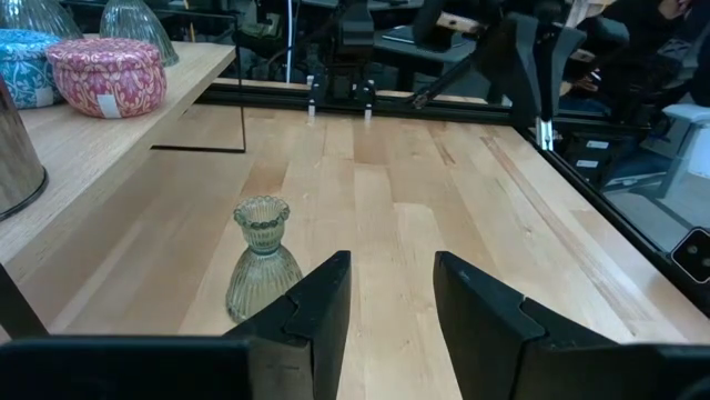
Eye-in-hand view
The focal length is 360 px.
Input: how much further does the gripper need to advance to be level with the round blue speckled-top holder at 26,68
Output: 14.1 cm.
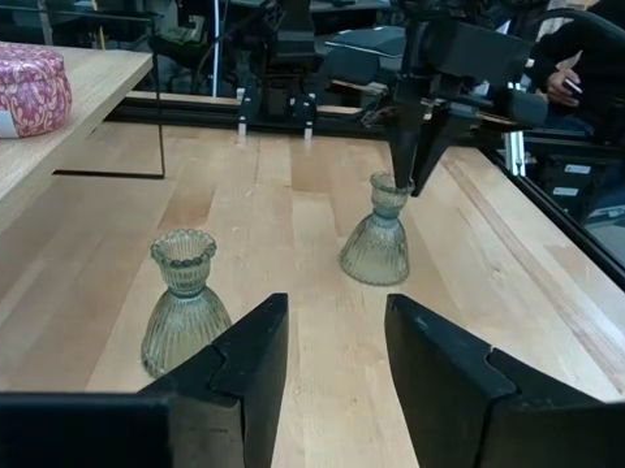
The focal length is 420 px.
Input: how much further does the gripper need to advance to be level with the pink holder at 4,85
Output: 13.7 cm.
